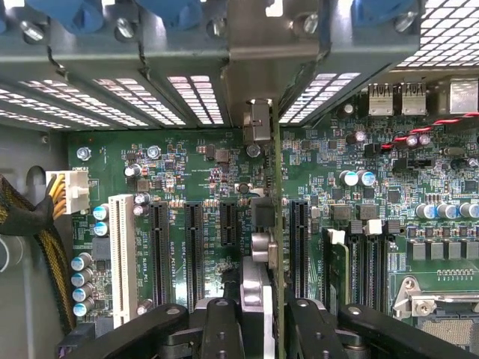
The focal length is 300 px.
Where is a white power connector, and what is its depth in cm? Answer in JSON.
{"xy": [77, 191], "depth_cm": 15.8}
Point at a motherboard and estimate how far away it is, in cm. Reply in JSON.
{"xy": [382, 194], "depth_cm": 17.6}
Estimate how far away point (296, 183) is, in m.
0.176
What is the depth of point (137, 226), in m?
0.176
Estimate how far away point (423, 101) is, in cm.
15.7
